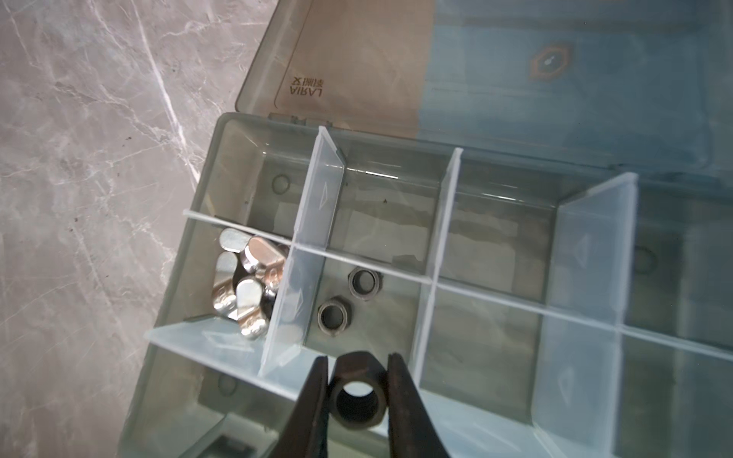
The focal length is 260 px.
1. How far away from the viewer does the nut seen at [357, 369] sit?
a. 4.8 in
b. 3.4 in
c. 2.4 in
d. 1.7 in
b
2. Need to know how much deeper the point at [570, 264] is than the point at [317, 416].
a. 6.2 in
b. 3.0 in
b
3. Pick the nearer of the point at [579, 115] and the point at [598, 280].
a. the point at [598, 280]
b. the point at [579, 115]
a
